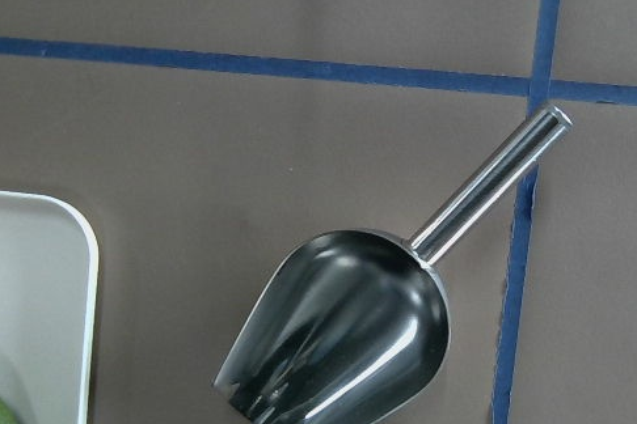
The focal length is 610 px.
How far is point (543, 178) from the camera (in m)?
0.334
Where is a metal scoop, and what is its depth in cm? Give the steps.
Position in the image: (342, 338)
Opposite edges: (254, 423), (564, 114)
Span in the image = sqrt((564 - 254)^2 + (423 - 114)^2) = 438 px
Real span ≈ 23.5 cm
Depth = focal length * real span / span in the image = 610 * 23.5 / 438 = 32.7 cm
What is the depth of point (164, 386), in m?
0.365
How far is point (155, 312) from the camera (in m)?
0.362
